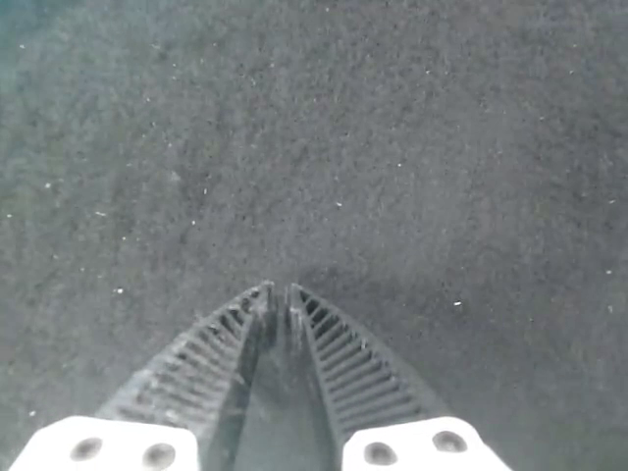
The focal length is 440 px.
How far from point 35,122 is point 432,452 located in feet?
0.466

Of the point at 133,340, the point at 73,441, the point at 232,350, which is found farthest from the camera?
the point at 133,340

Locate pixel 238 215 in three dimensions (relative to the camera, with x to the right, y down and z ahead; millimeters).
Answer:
(-22, -5, 139)

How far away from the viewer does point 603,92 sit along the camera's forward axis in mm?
153

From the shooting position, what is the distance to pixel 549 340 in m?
0.140

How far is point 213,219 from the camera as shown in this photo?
0.139m

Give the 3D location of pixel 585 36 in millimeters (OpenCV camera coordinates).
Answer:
(96, -67, 154)

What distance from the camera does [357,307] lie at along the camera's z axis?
0.138m

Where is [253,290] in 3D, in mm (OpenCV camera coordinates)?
(-16, 17, 126)

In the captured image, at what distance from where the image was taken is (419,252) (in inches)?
5.55

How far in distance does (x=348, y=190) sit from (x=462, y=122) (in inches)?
1.71

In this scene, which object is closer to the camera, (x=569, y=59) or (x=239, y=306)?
(x=239, y=306)

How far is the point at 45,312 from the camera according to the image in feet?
0.439

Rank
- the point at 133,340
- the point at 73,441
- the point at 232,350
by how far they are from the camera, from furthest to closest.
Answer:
the point at 133,340, the point at 232,350, the point at 73,441

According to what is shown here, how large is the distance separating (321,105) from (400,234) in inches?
1.91

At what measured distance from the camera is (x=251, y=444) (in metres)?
0.129

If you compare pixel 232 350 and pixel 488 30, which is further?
pixel 488 30

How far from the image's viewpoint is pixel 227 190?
140mm

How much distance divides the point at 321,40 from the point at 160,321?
0.335 feet

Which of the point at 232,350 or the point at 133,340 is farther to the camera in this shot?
the point at 133,340

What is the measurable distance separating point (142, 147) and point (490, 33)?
0.121 metres

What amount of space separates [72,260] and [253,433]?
7.5 centimetres

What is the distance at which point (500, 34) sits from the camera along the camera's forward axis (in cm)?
15.3
